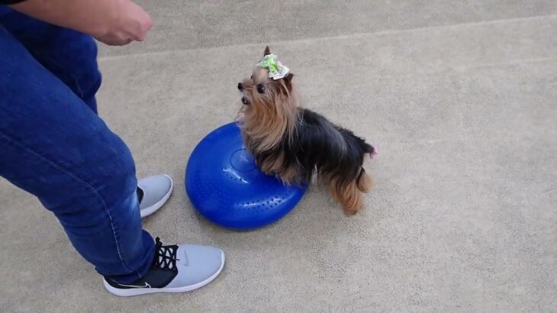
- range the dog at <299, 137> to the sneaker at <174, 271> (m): 0.43
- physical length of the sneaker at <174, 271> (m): 0.28
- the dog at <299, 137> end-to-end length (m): 0.39
